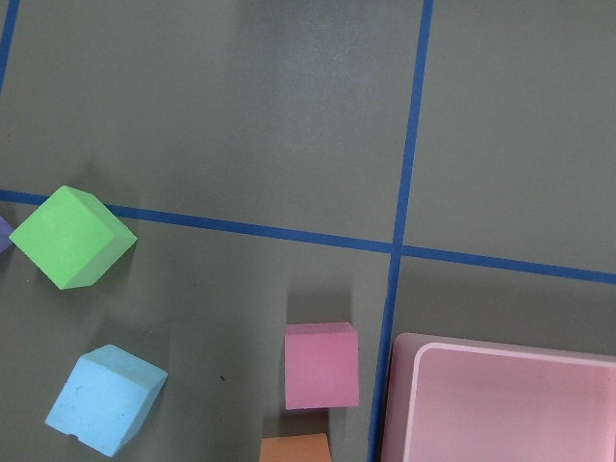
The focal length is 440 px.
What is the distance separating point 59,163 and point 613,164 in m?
0.543

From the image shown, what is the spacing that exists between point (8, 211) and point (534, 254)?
50.6cm

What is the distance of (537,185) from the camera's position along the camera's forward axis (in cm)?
43.9

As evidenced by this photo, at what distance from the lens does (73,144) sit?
423 mm

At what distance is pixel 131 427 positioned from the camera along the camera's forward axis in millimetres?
361

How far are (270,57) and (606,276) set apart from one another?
1.296 ft

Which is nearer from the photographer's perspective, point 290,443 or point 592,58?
point 290,443

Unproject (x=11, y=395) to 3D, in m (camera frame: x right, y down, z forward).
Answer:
(-0.273, 0.153, 0.406)

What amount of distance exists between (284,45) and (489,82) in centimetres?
20.7

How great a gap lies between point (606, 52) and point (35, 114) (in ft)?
1.869

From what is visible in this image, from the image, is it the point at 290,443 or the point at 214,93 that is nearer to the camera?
the point at 290,443

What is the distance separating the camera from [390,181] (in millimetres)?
433

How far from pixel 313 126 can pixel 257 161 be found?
0.064 metres

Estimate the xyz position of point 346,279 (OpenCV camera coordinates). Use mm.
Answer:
(36, 48, 426)

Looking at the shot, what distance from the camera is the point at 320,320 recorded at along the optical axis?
422 mm

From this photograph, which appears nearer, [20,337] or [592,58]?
[20,337]

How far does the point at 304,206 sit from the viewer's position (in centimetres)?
42.8

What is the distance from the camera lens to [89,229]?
360 mm

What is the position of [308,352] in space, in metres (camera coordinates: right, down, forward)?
(0.000, 0.100, 0.361)

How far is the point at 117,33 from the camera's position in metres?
0.430

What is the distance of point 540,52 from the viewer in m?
0.447
